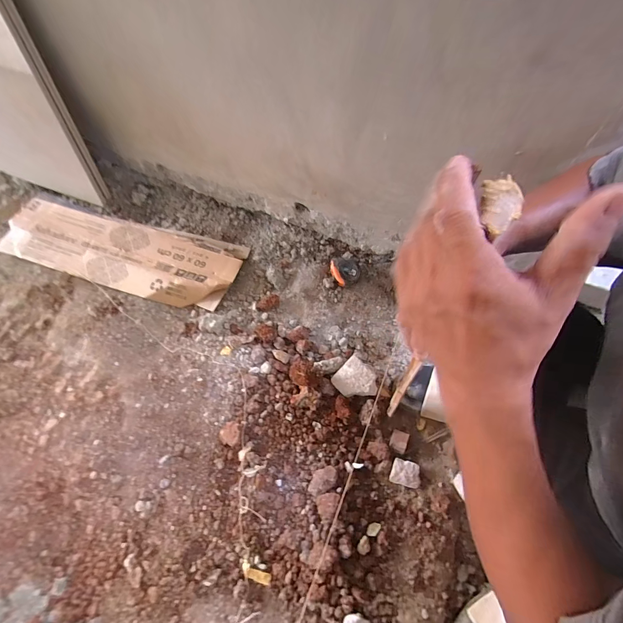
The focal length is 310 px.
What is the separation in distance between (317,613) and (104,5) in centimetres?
103.9

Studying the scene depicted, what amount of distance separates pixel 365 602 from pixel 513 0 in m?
0.802

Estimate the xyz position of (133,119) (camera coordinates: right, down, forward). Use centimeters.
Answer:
(-40.7, -43.7, 70.3)

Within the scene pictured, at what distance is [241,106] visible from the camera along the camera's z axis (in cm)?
56.0

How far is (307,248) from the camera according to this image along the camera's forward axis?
793 millimetres

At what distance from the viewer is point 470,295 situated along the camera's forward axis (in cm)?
16.3

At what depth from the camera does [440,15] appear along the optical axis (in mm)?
354

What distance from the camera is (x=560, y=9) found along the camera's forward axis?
0.316 metres

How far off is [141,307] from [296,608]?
25.46 inches

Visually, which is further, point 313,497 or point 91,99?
point 91,99

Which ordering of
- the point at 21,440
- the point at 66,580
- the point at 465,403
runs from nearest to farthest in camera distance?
the point at 465,403, the point at 66,580, the point at 21,440

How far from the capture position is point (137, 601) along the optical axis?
480 mm

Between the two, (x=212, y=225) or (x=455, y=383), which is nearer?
(x=455, y=383)

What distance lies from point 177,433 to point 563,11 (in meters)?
0.799

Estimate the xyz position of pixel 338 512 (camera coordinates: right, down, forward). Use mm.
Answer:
(48, 350, 536)

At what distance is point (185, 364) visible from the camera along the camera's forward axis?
2.185 feet

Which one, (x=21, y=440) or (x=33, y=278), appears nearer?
(x=21, y=440)

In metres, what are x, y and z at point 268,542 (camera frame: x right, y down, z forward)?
(-0.072, 0.386, 0.515)

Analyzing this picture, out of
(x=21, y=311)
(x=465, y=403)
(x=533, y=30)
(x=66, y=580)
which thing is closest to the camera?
(x=465, y=403)

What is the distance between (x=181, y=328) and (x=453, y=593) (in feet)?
2.325

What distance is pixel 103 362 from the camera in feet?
2.109

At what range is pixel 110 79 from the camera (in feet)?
2.096

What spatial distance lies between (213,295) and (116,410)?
30.4 centimetres
